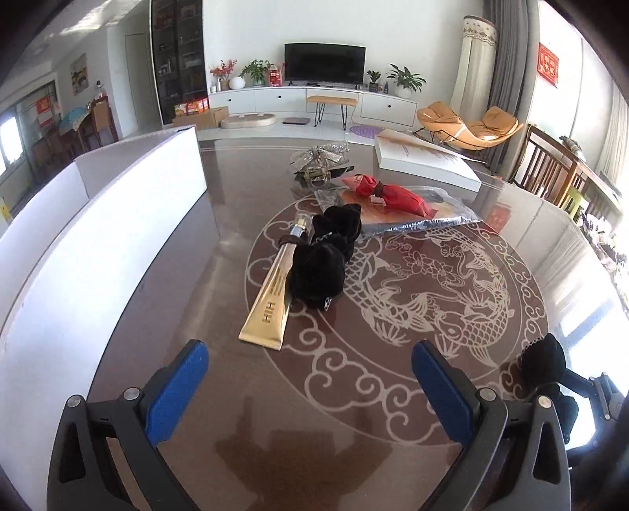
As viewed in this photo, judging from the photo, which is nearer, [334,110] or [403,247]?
[403,247]

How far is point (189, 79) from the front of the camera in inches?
81.50

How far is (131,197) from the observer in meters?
0.179

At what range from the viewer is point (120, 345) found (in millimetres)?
166

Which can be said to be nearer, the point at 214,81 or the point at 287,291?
the point at 287,291

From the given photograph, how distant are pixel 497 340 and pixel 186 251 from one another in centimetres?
33.8

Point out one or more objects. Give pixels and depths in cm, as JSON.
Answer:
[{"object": "gold tube", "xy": [275, 293], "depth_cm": 19.7}]

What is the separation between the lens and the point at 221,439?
12.9 cm

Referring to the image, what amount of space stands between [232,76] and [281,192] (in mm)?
3044

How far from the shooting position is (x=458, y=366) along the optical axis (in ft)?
0.539

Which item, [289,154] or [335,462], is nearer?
[335,462]

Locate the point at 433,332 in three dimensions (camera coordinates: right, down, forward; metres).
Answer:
(0.109, 0.052, 0.187)

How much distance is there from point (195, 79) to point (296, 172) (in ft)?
10.421

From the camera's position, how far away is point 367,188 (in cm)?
27.8

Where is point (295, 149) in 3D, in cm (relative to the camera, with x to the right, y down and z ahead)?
(-2.4, -24.3, 43.5)

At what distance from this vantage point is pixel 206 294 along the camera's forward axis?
0.684ft

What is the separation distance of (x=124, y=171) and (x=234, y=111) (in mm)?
2971

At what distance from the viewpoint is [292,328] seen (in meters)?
0.190
